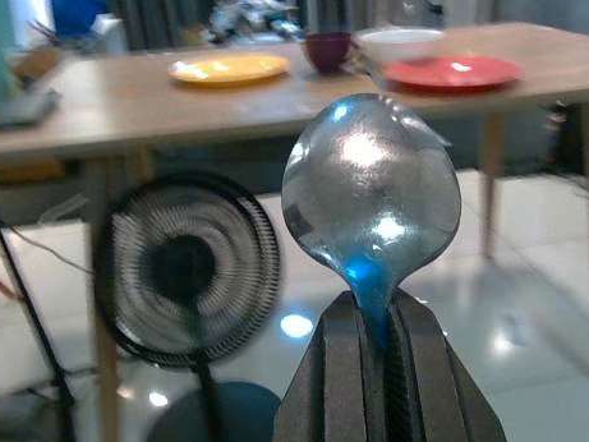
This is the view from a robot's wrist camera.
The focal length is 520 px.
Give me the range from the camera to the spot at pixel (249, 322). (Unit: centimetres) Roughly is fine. 82 centimetres.
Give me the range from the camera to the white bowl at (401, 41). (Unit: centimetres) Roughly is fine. 89 centimetres.
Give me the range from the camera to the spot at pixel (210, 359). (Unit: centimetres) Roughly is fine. 80 centimetres.
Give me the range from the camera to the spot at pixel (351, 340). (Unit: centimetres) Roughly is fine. 8 centimetres.
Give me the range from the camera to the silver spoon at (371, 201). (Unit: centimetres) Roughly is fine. 12 centimetres.
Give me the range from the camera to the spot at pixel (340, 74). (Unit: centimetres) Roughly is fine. 85 centimetres.
